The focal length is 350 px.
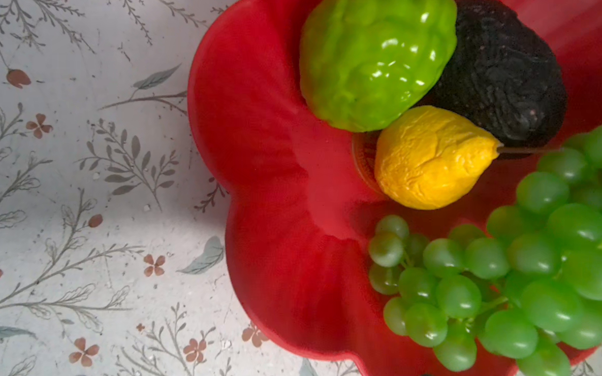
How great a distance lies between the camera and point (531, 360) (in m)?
0.163

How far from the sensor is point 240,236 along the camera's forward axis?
0.151m

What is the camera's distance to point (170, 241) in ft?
0.606

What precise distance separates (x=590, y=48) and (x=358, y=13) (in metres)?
0.159

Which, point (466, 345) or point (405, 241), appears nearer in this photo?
point (466, 345)

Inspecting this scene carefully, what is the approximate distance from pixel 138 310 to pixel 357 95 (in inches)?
6.02

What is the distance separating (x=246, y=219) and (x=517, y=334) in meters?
0.122

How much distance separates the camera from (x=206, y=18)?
20.2 centimetres

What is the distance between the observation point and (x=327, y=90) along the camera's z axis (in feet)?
0.571

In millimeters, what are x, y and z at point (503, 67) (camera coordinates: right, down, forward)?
(100, -57, 195)

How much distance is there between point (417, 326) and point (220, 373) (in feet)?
0.350

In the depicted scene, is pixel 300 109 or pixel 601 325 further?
pixel 300 109

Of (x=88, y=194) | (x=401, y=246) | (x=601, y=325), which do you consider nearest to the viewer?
(x=601, y=325)

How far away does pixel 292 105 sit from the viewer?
20.8cm

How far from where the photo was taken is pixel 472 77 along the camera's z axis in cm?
19.9

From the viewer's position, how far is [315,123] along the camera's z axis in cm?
21.5

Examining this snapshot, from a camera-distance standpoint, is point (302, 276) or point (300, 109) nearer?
point (302, 276)

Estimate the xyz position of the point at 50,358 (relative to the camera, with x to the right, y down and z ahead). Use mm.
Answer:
(-130, 83, 161)

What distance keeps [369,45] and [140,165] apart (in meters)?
0.129

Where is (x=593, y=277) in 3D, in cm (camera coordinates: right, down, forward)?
(10.7, 3.1, 14.5)

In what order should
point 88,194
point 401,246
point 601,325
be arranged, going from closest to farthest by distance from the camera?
point 601,325
point 88,194
point 401,246

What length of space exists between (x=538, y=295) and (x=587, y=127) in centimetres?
13.0

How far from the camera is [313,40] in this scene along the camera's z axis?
16.9 cm
